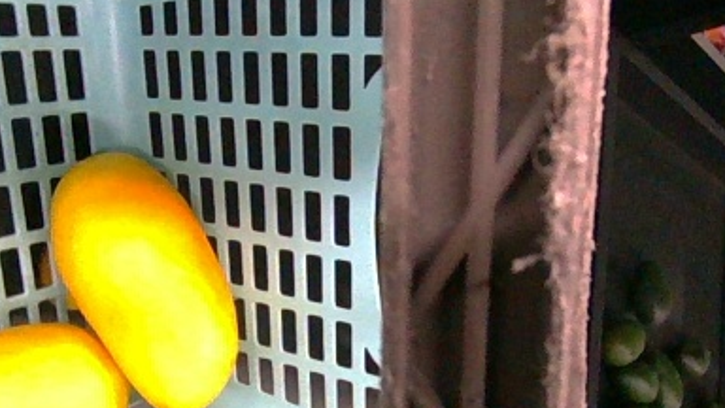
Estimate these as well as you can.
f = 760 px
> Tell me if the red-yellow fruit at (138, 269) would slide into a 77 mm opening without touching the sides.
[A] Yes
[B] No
A
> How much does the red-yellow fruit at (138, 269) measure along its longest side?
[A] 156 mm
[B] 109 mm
B
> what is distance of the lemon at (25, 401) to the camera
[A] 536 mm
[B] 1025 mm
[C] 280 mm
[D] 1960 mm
C
